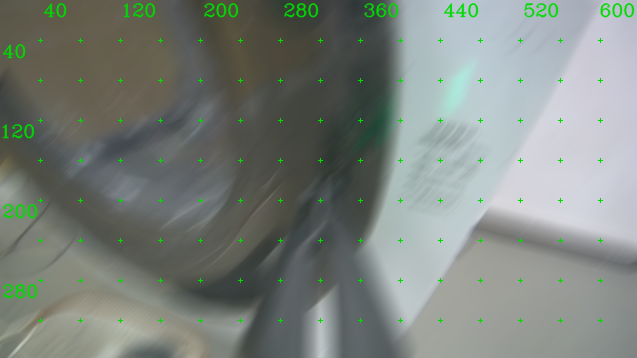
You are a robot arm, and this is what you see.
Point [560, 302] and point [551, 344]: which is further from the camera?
point [560, 302]
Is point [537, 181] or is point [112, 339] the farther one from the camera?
point [537, 181]
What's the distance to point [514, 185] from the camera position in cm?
63.6
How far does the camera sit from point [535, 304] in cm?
56.5
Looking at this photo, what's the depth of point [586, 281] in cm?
62.1
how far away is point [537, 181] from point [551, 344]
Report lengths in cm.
37.9
